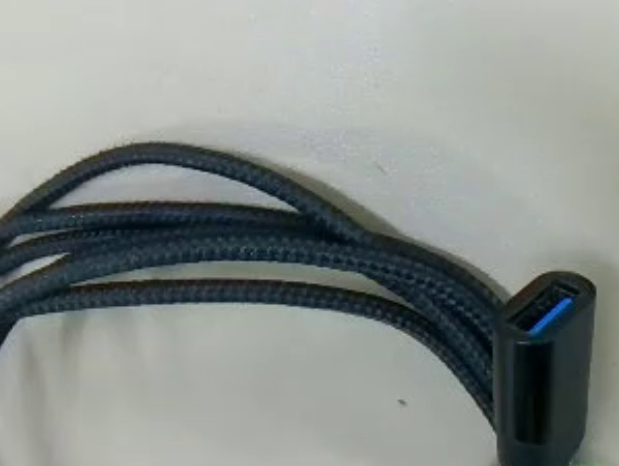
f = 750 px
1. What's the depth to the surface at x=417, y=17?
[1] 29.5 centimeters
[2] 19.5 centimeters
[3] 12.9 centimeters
[3]
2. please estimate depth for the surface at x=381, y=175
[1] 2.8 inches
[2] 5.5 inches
[2]
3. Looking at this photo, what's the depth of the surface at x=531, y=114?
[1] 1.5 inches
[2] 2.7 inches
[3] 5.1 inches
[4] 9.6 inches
[3]
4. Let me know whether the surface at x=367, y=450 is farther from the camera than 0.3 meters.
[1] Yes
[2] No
[2]
